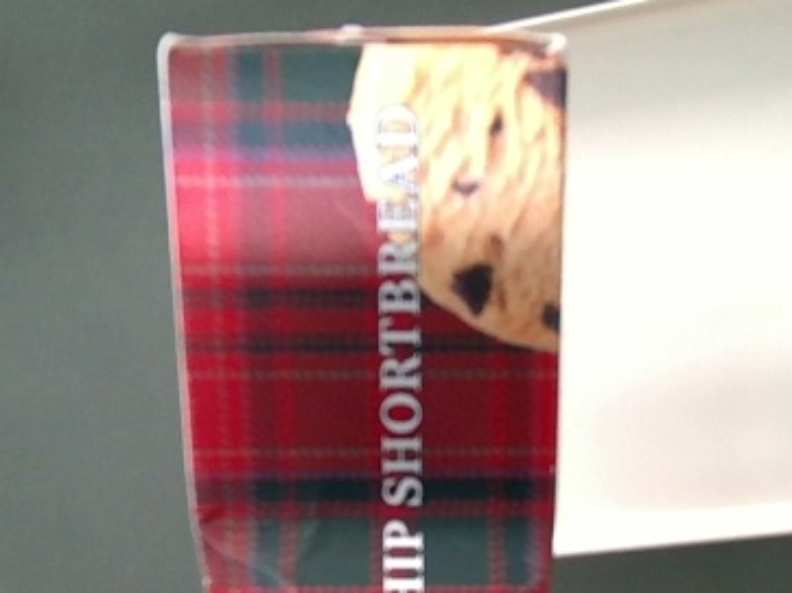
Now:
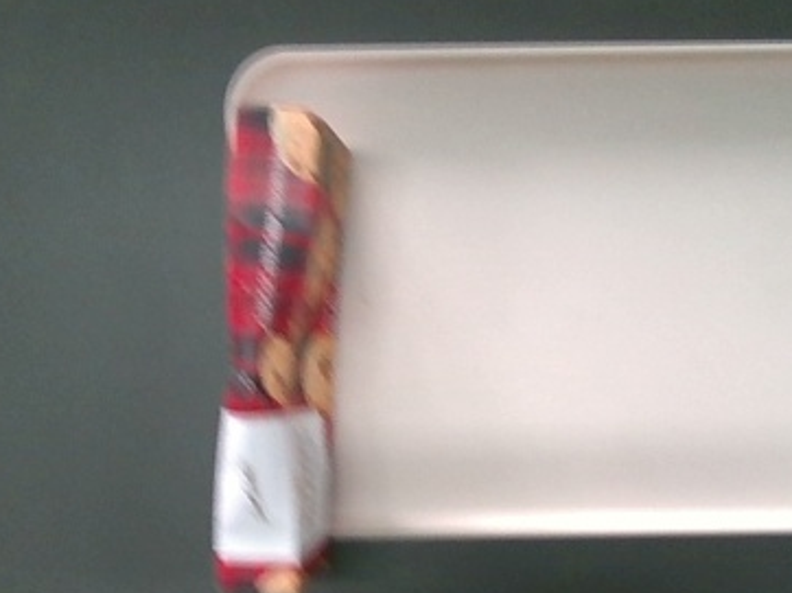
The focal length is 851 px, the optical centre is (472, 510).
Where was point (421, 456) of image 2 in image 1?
hidden
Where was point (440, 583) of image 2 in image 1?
hidden
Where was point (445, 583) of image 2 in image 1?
hidden
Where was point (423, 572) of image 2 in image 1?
hidden
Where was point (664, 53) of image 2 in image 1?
out of view
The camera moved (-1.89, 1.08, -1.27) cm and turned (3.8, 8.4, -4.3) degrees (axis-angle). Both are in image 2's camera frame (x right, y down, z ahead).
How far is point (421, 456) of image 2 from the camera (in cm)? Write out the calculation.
Match in image 1: hidden, so can't triangulate
Estimated depth ≈ 48.0 cm
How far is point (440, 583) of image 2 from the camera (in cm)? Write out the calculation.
Match in image 1: hidden, so can't triangulate
Estimated depth ≈ 49.8 cm
